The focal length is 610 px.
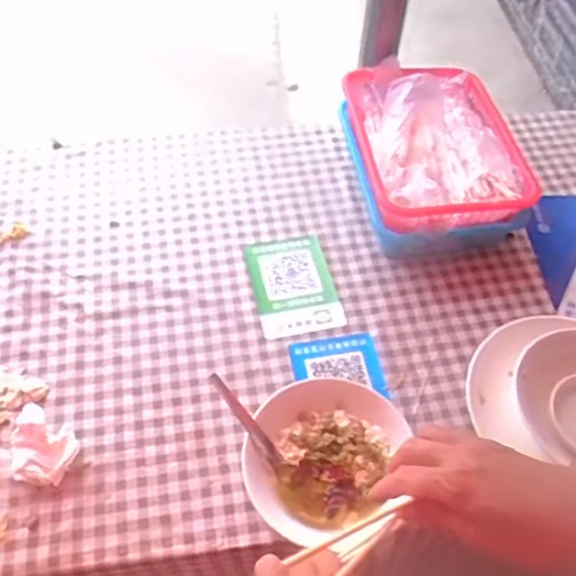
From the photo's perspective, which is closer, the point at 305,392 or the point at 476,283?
the point at 305,392

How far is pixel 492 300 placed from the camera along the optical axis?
0.766 meters

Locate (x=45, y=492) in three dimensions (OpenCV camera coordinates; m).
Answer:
(-0.238, 0.201, 0.595)

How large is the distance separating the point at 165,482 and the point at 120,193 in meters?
0.410

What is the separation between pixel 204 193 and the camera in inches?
32.81

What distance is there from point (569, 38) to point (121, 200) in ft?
5.780

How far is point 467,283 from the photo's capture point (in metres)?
0.778

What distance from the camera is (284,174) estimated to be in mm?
868

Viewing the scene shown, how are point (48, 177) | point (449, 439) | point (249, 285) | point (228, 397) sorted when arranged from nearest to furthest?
point (449, 439) < point (228, 397) < point (249, 285) < point (48, 177)

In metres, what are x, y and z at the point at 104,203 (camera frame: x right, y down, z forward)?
(-0.248, -0.115, 0.819)

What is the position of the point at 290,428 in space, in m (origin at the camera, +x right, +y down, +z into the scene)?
(0.002, 0.145, 0.627)

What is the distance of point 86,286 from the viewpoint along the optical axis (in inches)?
29.17

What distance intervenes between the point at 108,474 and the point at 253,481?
0.500 feet

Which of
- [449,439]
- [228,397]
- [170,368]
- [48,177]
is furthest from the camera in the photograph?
[48,177]

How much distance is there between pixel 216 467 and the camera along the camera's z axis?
62.1cm

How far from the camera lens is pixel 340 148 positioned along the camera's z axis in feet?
2.903

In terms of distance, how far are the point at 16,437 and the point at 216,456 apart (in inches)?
7.83

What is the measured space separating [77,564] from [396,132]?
0.602 meters

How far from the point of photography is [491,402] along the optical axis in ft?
2.176

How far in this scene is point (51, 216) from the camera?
0.797 m

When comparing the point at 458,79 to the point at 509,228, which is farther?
the point at 458,79

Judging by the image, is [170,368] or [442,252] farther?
[442,252]

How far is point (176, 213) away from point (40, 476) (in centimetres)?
37.3
